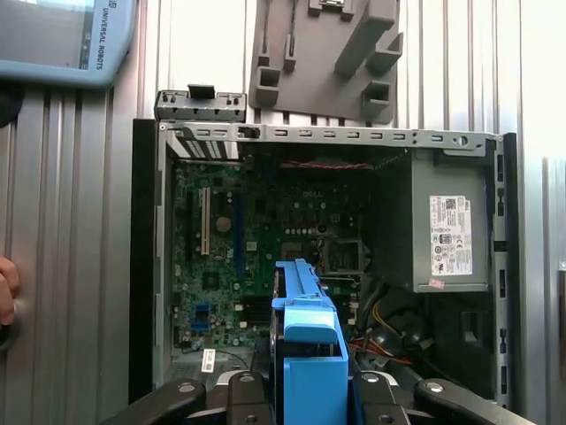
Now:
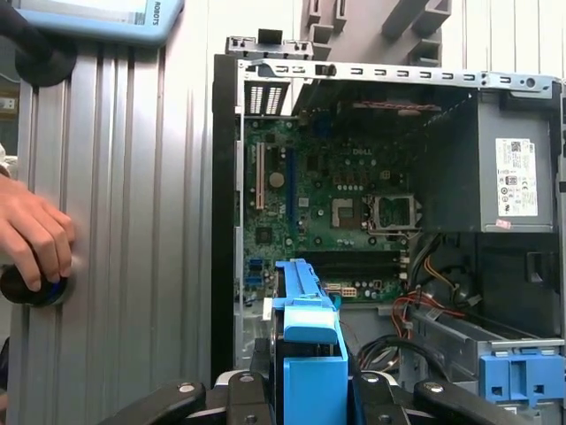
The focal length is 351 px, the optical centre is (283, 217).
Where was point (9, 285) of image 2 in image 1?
out of view
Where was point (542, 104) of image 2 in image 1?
[476, 162]
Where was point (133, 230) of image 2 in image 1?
[80, 275]
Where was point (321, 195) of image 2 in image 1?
[269, 238]
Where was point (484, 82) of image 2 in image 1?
[414, 141]
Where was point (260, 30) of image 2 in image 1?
[190, 87]
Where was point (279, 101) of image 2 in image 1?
[219, 149]
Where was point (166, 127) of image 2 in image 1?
[114, 169]
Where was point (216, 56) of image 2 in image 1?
[135, 120]
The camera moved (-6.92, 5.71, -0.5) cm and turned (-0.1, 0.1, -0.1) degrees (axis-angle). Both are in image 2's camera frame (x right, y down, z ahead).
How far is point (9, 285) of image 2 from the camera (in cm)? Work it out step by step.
In image 1: out of view, so can't triangulate
Estimated depth: about 39.5 cm
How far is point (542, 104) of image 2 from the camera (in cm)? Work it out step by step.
In image 1: (476, 162)
Lens distortion: small
Without the rotation = (476, 162) rotated by (0.1, -0.1, 0.1) degrees = (475, 162)
Shift in x = 475 - 542 = -67 px
Pixels from centre = 475 - 283 = 192 px
Depth = (focal length * move right - pixels from centre * move ahead) / shift = (351 * (-6.92) - 192 * (-0.5)) / (-67) = (-2428.92 - (-96)) / (-67) = -2332.92 / (-67) = 34.8 cm
